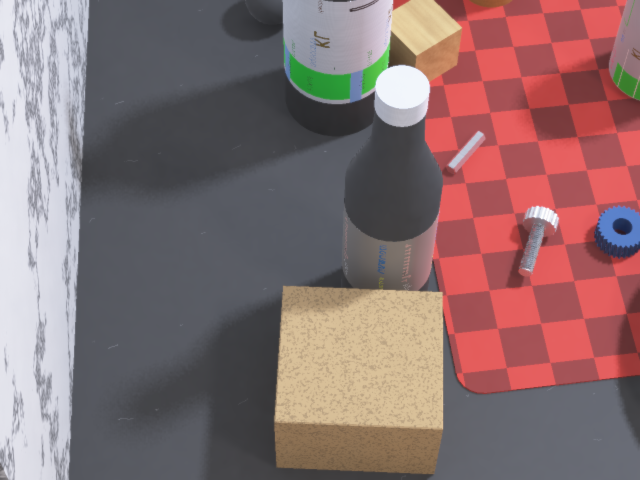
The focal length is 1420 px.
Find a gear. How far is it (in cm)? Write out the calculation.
Position in the image: (614, 239)
Edge pixels: (617, 208), (617, 256)
Span in pixels = 256 - 208 = 48 px
True span ~ 3.4 cm
Distance from the camera = focal length * true span / span in pixels = 1420 * 3.4 / 48 = 100.6 cm
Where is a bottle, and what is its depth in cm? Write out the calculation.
Position in the image: (392, 192)
Edge pixels: (345, 175), (442, 180)
Span in pixels = sqrt((442 - 345)**2 + (180 - 175)**2) = 97 px
True span ~ 5.9 cm
Distance from the camera = focal length * true span / span in pixels = 1420 * 5.9 / 97 = 86.4 cm
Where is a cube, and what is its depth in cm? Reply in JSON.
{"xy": [424, 38], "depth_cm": 104.3}
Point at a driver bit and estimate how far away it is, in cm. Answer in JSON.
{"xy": [465, 152], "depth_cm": 103.3}
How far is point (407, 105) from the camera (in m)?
0.780
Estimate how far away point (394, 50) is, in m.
1.060
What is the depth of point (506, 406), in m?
0.938
